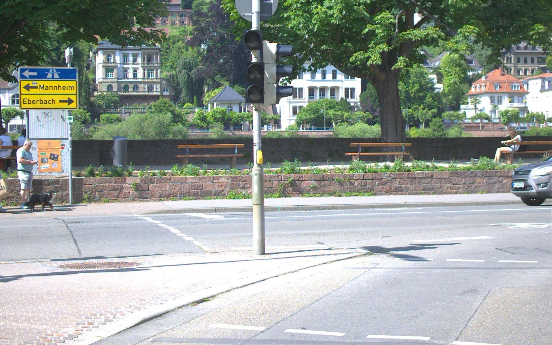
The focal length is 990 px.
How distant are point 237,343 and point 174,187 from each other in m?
18.8

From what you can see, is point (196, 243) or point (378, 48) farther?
point (378, 48)

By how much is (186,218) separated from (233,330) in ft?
42.4

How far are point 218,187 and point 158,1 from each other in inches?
245

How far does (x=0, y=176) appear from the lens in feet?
76.7

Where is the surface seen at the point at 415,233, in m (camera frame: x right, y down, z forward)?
(2.52, 1.13, 17.61)

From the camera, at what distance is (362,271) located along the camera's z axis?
1243 centimetres

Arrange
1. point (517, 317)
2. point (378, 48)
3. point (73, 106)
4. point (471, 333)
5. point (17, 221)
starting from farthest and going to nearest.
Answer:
point (378, 48) > point (73, 106) > point (17, 221) > point (517, 317) > point (471, 333)

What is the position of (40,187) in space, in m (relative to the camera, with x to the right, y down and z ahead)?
(-5.91, 0.46, 24.89)

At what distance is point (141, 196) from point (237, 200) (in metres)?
2.58

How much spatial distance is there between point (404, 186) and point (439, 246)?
12.9 m

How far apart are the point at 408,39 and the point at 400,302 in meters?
28.2

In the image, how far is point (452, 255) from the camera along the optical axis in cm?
1425

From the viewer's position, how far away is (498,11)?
34.5 m

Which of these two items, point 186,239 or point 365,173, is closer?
point 186,239

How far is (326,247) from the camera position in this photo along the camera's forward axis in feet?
50.9

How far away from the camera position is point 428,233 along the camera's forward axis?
1746 centimetres

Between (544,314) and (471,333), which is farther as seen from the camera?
(544,314)

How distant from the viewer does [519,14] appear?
116ft

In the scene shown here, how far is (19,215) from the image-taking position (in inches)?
913

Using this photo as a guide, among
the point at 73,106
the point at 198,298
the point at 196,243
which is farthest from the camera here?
the point at 73,106

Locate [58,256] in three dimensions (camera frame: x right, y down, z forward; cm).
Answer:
(-314, 126, 1433)

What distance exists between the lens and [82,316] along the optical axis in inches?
344
